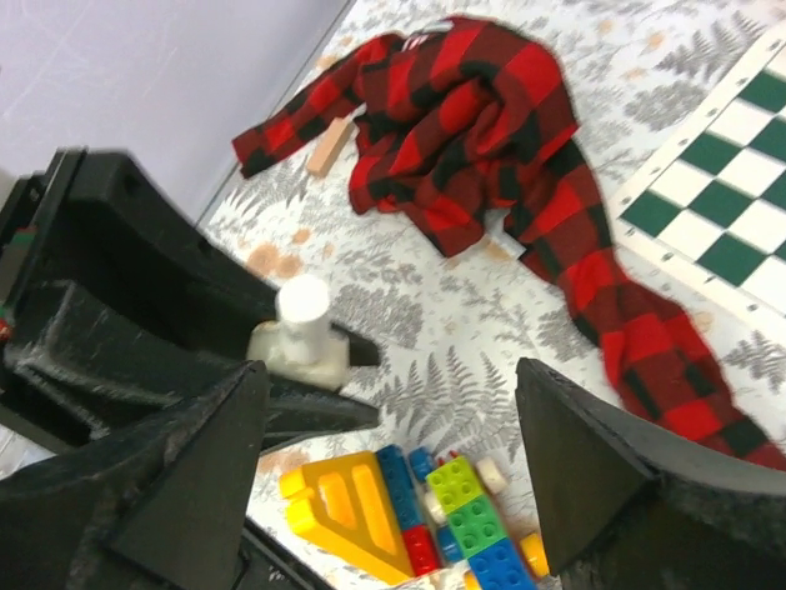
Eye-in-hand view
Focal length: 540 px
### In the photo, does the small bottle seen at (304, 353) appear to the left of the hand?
Yes

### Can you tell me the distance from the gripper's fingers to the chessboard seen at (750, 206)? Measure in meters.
0.418

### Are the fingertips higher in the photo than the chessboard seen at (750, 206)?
No

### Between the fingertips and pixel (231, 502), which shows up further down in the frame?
Pixel (231, 502)

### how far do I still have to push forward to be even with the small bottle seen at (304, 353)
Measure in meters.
0.021

